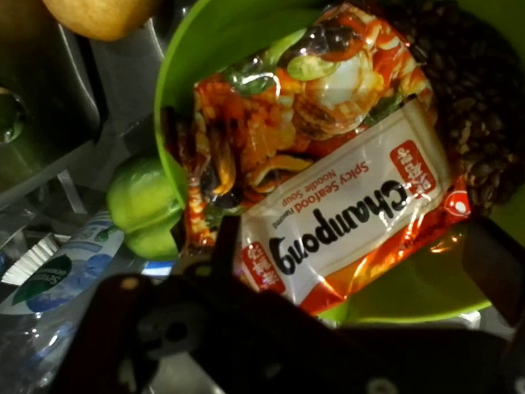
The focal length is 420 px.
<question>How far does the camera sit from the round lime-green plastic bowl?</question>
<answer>Approx. 198 mm.</answer>
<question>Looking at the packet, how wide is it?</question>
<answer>Approx. 138 mm.</answer>
